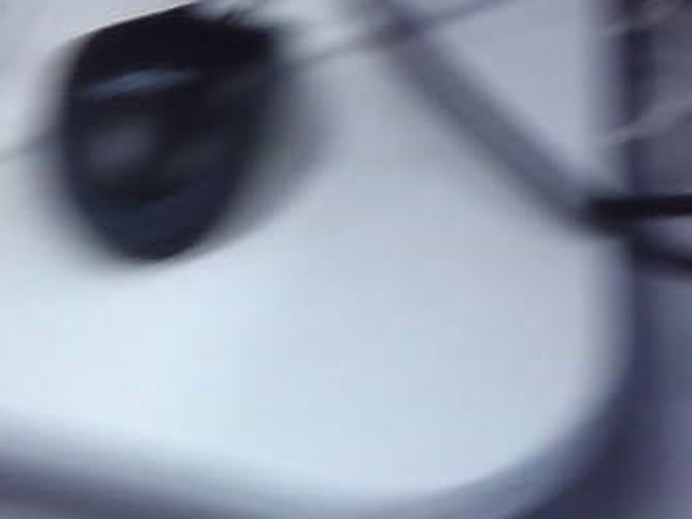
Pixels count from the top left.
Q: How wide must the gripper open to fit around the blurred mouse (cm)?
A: Best guess: 5.2 cm.
